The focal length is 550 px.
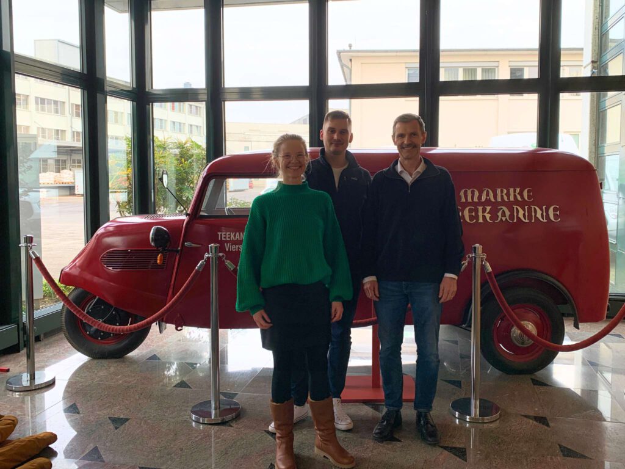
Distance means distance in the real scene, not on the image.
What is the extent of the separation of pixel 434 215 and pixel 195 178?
4.45m

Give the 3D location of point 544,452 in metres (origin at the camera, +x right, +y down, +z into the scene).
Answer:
(1.22, 1.14, 2.88)

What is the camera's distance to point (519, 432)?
10.3 ft

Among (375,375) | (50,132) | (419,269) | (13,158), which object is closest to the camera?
(419,269)

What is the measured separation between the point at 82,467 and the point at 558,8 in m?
6.02

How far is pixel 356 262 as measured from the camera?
2.96 metres

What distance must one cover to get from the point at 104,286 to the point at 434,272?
2.61 m

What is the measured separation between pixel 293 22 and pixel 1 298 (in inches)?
168

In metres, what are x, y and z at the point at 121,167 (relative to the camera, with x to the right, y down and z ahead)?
(-2.26, -0.80, 6.50)

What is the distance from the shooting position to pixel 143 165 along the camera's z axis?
266 inches

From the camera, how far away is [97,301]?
14.4 ft

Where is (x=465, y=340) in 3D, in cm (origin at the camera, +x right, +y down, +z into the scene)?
(140, 97, 503)

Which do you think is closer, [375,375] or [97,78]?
[375,375]

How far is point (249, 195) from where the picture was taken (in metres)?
4.45

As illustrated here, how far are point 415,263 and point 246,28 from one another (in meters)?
4.71

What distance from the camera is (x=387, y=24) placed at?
20.5 feet

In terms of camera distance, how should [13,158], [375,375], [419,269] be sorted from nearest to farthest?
[419,269], [375,375], [13,158]

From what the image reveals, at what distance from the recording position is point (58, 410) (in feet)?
11.3

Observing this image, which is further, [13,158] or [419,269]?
[13,158]

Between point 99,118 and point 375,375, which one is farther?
point 99,118

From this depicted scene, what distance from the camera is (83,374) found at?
411 cm

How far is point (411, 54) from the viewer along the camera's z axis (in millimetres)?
6172

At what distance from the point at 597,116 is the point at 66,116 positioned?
18.3 feet
